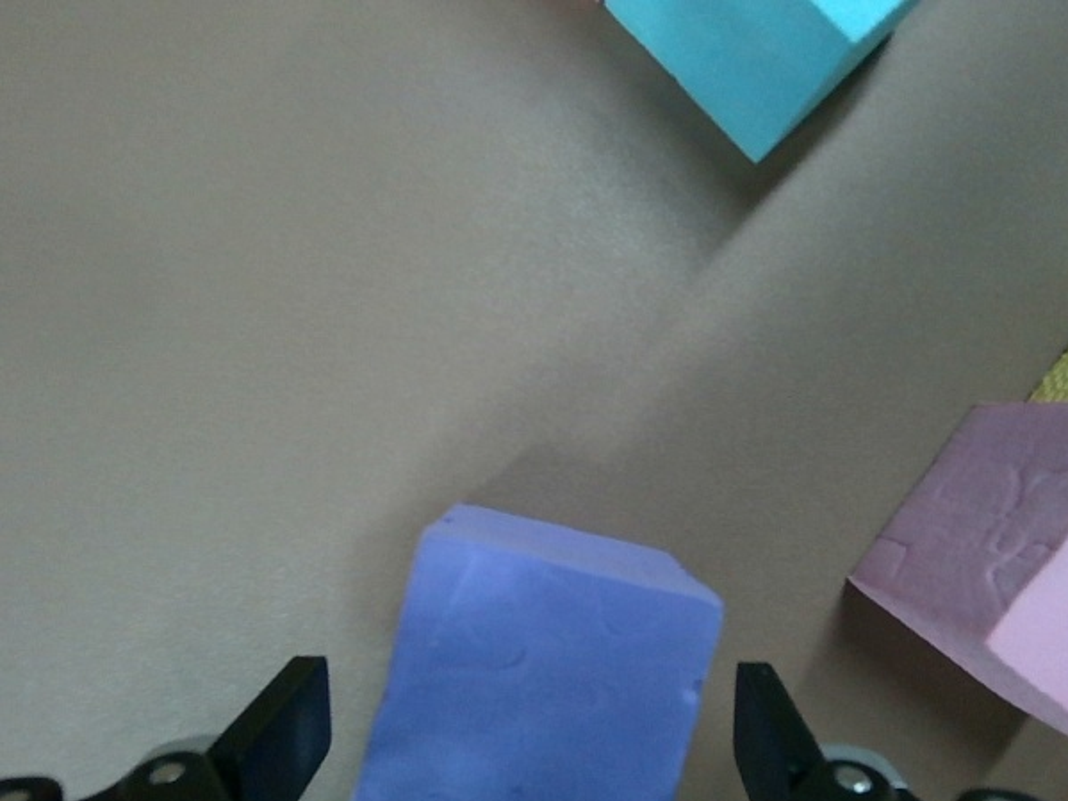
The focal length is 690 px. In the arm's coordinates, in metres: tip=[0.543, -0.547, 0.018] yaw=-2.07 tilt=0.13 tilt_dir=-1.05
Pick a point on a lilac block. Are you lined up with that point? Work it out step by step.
Lilac block: pixel (532, 726)
Spot straight below the gripper: (532, 697)
Gap right in the picture: about 0.000 m
Gap up in the picture: about 0.007 m, ignoring height (the point only appears below the landing spot because of the viewpoint)
Picture right, in the arm's axes = (cos(yaw), sin(yaw)) = (cos(-2.07), sin(-2.07)) = (-0.479, -0.878)
Picture up, in the arm's axes = (-sin(yaw), cos(yaw)) = (0.878, -0.479)
Move = gap right * picture right + gap up * picture up = 0.000 * (-0.479, -0.878) + 0.007 * (0.878, -0.479) = (0.006, -0.003) m
New position = tip + move = (0.543, -0.547) + (0.006, -0.003) = (0.549, -0.550) m
Distance to move = sqrt(0.006^2 + (-0.003)^2) = 0.007 m
Lined up (within 0.02 m)? 0.007 < 0.02, so yes
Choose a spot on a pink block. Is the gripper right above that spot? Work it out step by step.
Pink block: pixel (1008, 561)
Spot straight below the gripper: (532, 697)
Gap right in the picture: about 0.100 m
Gap up in the picture: about 0.034 m
Picture right, in the arm's axes = (cos(yaw), sin(yaw)) = (cos(-2.07), sin(-2.07)) = (-0.479, -0.878)
Picture up, in the arm's axes = (-sin(yaw), cos(yaw)) = (0.878, -0.479)
Move = gap right * picture right + gap up * picture up = 0.100 * (-0.479, -0.878) + 0.034 * (0.878, -0.479) = (-0.018, -0.104) m
New position = tip + move = (0.543, -0.547) + (-0.018, -0.104) = (0.525, -0.651) m
Distance to move = sqrt((-0.018)^2 + (-0.104)^2) = 0.106 m
Lined up (within 0.02 m)? 0.106 >= 0.02, so no
